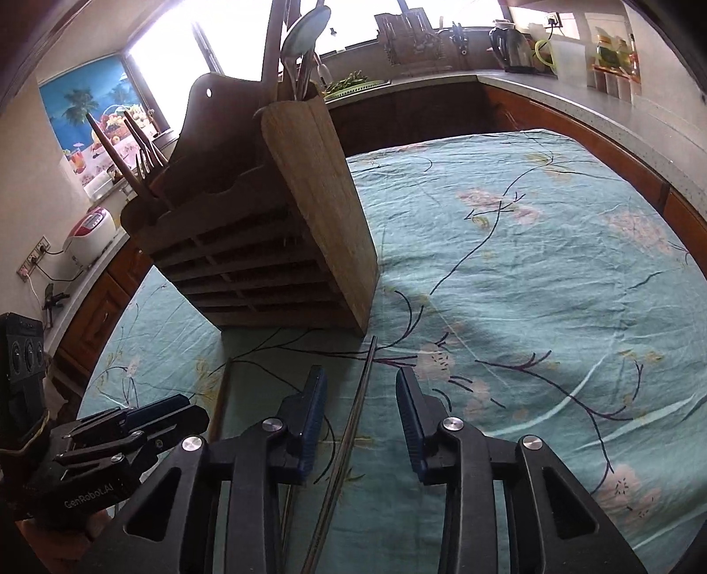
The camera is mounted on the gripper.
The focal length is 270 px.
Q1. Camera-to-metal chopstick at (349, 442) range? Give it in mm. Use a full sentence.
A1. The metal chopstick at (349, 442) lies at roughly 119 millimetres from the camera.

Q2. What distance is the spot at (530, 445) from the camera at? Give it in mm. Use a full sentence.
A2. Looking through the camera, the spot at (530, 445) is about 64 millimetres away.

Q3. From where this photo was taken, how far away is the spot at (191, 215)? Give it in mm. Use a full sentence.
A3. The estimated depth of the spot at (191, 215) from the camera is 108 millimetres.

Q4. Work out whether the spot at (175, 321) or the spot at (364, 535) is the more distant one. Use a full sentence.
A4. Seen from the camera, of the spot at (175, 321) and the spot at (364, 535) the further one is the spot at (175, 321).

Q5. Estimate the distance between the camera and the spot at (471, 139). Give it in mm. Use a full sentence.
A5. The depth of the spot at (471, 139) is 301 millimetres.

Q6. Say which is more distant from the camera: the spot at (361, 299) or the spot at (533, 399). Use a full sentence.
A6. Measured from the camera, the farther of the spot at (361, 299) and the spot at (533, 399) is the spot at (361, 299).

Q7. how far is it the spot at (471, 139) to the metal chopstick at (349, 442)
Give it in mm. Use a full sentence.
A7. The Euclidean distance from the spot at (471, 139) to the metal chopstick at (349, 442) measures 378 millimetres.

